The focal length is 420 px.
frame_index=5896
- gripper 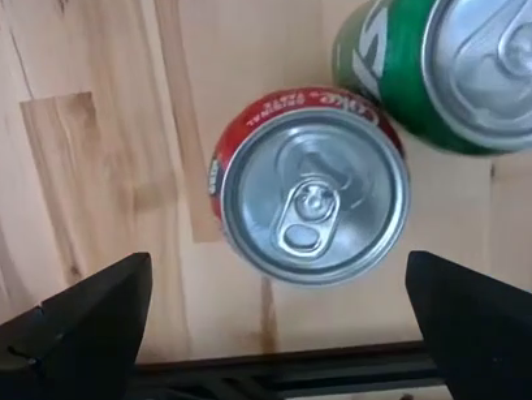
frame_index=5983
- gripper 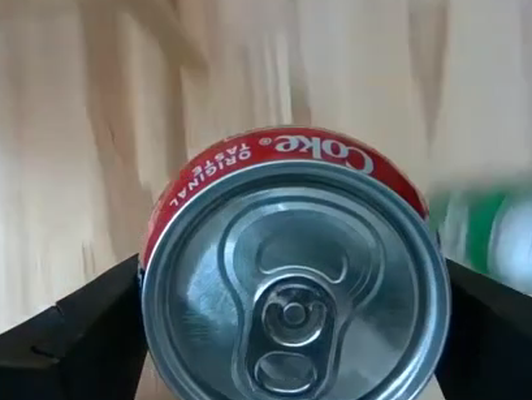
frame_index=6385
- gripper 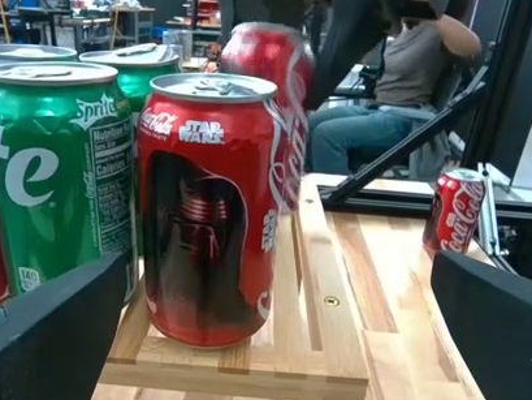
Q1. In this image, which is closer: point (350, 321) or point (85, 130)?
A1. point (85, 130)

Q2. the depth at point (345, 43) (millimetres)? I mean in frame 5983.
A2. ~333 mm

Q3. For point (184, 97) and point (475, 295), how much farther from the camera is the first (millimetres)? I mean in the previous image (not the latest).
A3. ~265 mm

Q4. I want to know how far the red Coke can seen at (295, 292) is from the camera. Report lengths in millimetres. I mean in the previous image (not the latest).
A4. ~72 mm

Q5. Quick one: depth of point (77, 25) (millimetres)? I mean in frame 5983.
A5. ~351 mm

